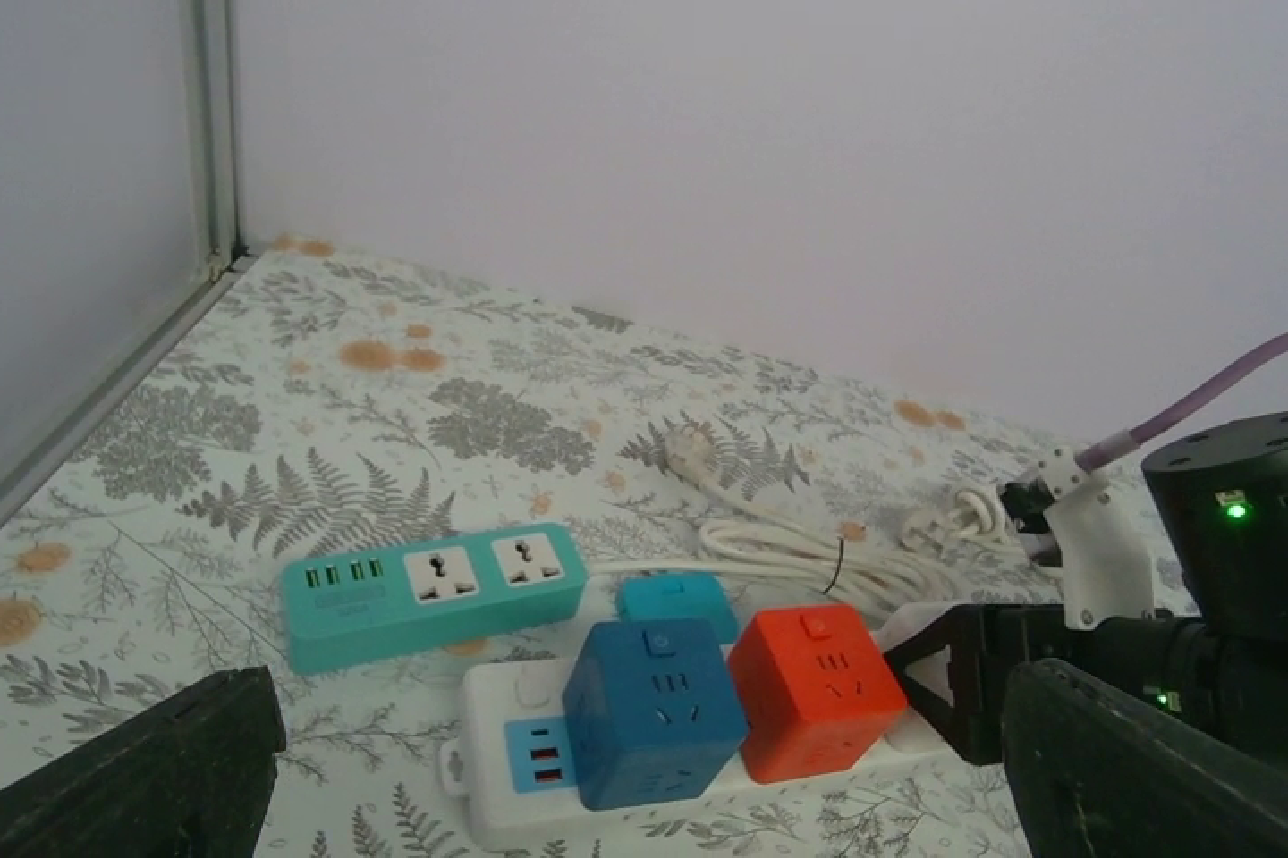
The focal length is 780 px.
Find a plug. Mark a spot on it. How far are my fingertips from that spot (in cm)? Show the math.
Where the fingertips would meet: at (637, 706), depth ≈ 9.5 cm
Plug: at (821, 696), depth ≈ 34.5 cm
Forward = object depth − fingertip depth = 34.5 − 9.5 = 25.0 cm
Right of the fingertips ≈ 8.8 cm
Down from the fingertips ≈ 8.6 cm
Total distance = √(forward² + right² + down²) = √(25.0² + 8.8² + 8.6²) = 27.9 cm
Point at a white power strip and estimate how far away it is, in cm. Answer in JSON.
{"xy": [510, 692], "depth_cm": 36.6}
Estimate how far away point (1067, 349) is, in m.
0.717
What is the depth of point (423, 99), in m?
0.613
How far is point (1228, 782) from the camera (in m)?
0.062
